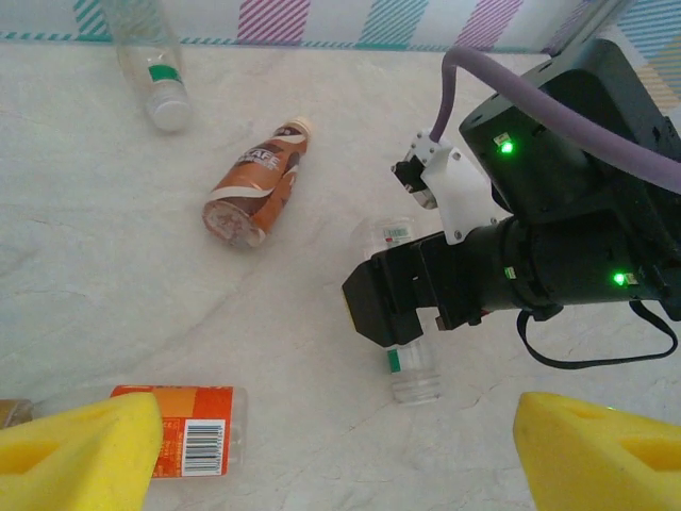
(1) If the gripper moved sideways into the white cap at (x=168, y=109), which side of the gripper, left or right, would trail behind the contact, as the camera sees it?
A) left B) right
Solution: B
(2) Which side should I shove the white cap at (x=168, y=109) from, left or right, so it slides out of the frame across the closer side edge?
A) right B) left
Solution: A
